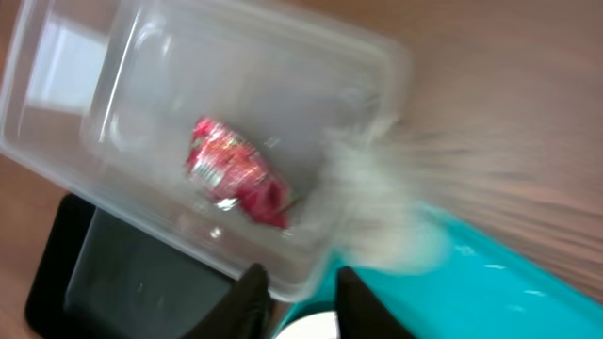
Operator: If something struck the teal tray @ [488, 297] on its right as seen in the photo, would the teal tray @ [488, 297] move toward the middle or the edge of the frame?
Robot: the middle
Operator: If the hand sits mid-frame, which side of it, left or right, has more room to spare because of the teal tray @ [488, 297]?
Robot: left
